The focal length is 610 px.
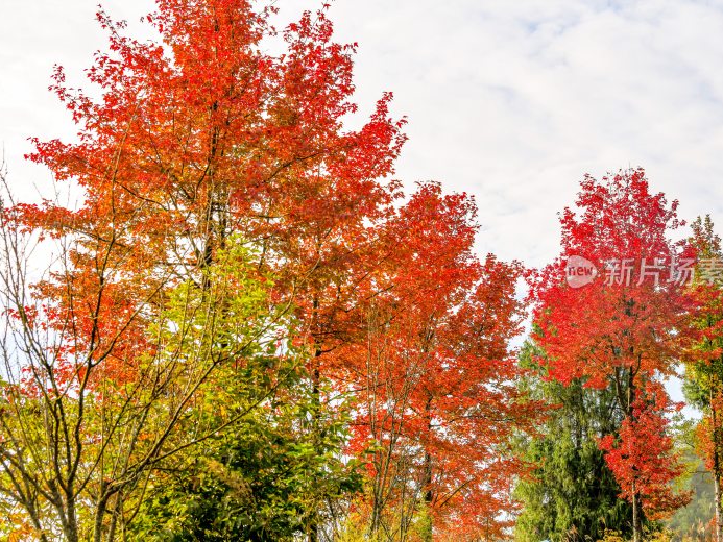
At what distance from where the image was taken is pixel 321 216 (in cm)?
821

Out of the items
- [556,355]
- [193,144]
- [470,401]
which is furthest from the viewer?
[556,355]

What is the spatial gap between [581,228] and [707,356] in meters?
4.94

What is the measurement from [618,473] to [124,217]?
13234 millimetres

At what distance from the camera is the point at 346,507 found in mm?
6930

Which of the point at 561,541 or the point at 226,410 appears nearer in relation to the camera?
the point at 226,410

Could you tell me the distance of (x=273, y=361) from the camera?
19.2ft

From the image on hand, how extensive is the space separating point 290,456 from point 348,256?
12.3 feet

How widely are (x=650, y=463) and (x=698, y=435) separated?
4508 mm

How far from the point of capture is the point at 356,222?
899cm

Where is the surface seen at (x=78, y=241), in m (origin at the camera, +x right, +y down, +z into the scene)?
(-3.91, -0.41, 8.54)

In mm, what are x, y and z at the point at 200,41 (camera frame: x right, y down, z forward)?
(-2319, -3325, 8879)

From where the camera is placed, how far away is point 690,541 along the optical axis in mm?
13416

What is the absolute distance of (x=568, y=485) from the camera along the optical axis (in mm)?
19324

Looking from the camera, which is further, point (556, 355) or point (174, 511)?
point (556, 355)

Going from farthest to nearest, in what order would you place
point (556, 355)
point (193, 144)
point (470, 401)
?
1. point (556, 355)
2. point (470, 401)
3. point (193, 144)

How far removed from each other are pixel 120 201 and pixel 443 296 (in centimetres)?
633

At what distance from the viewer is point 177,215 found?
799 cm

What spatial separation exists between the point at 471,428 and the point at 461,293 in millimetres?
2951

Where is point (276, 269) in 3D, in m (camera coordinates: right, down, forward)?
(-1.14, -0.02, 8.30)

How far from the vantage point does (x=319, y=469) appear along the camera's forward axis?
222 inches

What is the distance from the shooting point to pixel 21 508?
467cm

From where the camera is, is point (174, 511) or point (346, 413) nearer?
point (174, 511)
